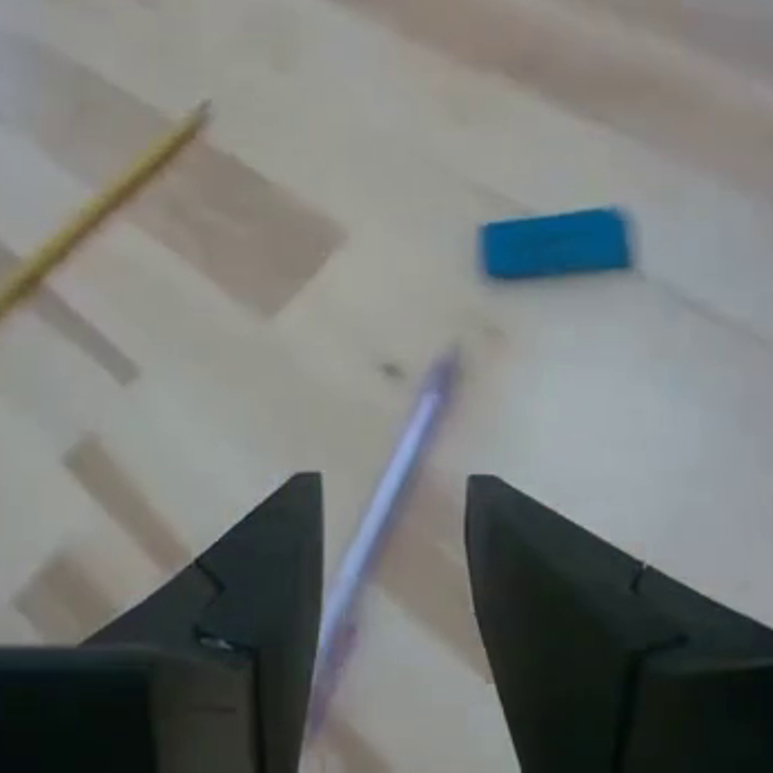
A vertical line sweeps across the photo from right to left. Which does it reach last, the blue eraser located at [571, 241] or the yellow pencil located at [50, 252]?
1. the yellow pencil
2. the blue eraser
1. the yellow pencil
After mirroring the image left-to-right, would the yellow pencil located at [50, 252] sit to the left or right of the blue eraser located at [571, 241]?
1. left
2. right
2. right
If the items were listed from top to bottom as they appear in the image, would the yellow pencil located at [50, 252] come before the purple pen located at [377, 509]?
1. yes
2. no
1. yes
